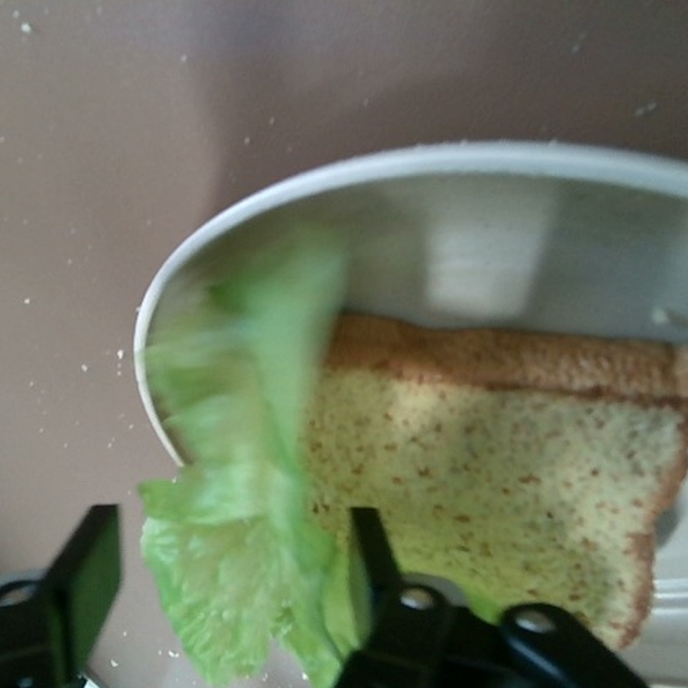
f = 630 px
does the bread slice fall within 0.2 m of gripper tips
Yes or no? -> Yes.
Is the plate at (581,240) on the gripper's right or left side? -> Right.
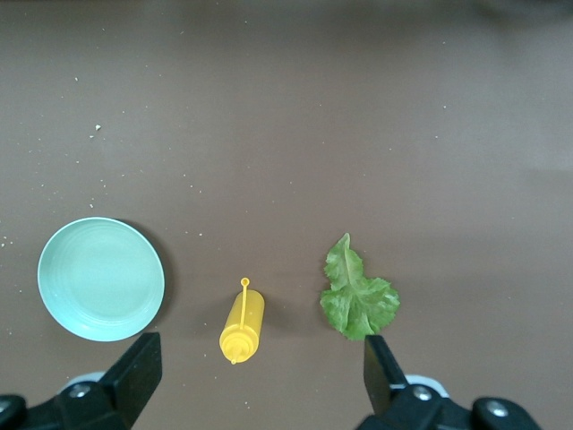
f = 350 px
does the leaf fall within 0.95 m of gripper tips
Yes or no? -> Yes.
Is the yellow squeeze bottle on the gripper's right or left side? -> Left.
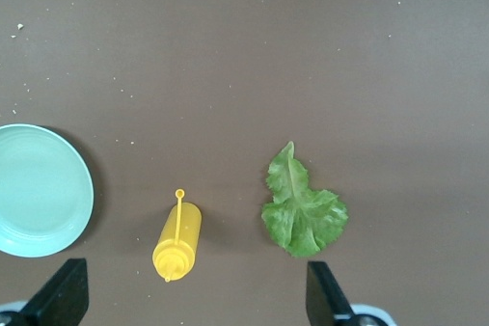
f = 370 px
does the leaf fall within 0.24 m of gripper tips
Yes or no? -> No.
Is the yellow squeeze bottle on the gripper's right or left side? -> Left.
